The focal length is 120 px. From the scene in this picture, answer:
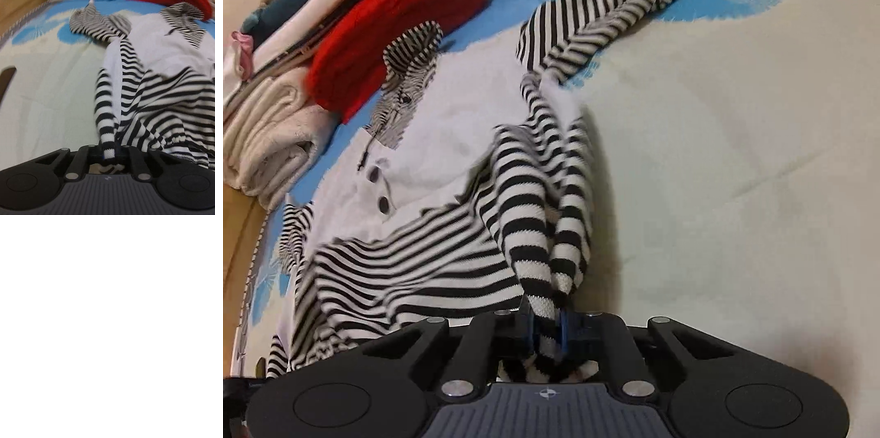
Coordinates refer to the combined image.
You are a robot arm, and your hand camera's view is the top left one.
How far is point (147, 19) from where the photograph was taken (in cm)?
36.6

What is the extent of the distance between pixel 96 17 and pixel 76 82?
11.60 inches

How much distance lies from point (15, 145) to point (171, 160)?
27.0 cm

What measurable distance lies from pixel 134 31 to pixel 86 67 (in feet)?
0.630

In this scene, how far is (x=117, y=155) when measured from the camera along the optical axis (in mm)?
96

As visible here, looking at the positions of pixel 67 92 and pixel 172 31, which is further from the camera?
pixel 172 31

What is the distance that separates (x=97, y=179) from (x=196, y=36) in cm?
56.1

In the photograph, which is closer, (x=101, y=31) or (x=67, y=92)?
(x=67, y=92)

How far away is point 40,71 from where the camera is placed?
277mm

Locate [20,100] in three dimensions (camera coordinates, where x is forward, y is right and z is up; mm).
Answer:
(242, -210, 18)

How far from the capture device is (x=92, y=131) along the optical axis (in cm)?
20.6

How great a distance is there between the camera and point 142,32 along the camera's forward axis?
31.1 cm

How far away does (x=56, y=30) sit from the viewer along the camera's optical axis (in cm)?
37.1

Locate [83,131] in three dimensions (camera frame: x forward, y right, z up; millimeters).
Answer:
(207, -41, -40)

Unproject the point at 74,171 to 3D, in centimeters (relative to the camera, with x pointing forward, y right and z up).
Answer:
(6.3, -1.9, -3.7)

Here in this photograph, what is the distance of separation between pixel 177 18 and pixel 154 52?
40.3 centimetres

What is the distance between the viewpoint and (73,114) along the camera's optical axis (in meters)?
0.221

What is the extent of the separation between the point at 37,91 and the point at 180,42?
0.406m

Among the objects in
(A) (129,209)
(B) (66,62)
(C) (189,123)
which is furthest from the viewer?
(B) (66,62)

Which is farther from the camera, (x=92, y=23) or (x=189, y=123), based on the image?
(x=92, y=23)

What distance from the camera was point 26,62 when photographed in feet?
0.987

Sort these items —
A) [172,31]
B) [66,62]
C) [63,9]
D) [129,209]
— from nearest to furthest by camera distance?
[129,209], [66,62], [172,31], [63,9]

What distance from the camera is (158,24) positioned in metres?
0.352
